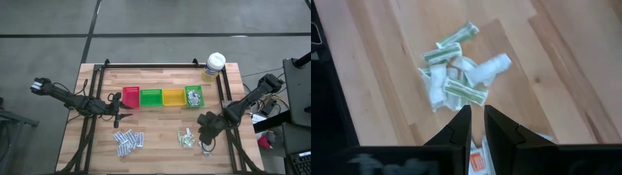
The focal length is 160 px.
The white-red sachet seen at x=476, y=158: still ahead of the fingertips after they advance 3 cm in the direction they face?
Yes.
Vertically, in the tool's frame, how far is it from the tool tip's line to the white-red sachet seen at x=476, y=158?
9.6 cm down.
